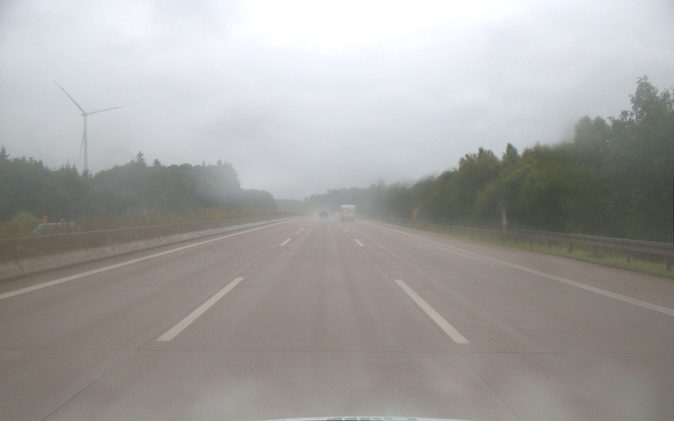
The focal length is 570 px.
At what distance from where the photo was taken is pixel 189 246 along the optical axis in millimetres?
22699

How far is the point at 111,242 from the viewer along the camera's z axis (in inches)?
690

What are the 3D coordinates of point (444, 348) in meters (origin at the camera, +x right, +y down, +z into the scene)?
(1.15, 1.51, 6.37)

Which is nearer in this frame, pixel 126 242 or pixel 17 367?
pixel 17 367

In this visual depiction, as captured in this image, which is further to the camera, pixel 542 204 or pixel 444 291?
pixel 542 204

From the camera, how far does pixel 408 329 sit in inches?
287

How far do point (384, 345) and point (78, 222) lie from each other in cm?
1416

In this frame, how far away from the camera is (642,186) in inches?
1739

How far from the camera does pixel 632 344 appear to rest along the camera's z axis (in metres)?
6.68

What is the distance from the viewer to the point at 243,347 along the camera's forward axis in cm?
632

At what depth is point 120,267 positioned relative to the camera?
48.6ft

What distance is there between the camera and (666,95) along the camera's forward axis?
136ft

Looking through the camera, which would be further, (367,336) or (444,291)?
(444,291)

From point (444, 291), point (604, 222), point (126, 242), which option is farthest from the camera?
point (604, 222)

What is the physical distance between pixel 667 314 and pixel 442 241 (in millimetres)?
18888

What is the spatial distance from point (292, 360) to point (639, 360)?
3.57m

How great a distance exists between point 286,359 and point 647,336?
4.50 meters

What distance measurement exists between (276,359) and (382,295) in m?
4.45

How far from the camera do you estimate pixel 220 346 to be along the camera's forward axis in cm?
650

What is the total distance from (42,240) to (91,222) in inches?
135

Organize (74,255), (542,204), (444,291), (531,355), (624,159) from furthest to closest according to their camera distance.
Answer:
(542,204), (624,159), (74,255), (444,291), (531,355)

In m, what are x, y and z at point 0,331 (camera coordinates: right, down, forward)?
(-4.06, 1.40, 6.73)

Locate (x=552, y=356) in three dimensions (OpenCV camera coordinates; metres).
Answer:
(2.23, 1.52, 6.04)
